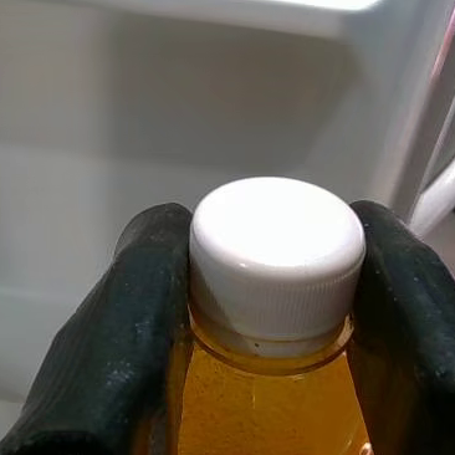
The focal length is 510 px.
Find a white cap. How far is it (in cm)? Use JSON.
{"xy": [276, 241], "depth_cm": 7.5}
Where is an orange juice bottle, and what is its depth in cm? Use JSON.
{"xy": [272, 430], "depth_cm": 8.8}
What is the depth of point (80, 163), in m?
0.24
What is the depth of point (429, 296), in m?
0.07
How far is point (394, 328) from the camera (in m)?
0.07
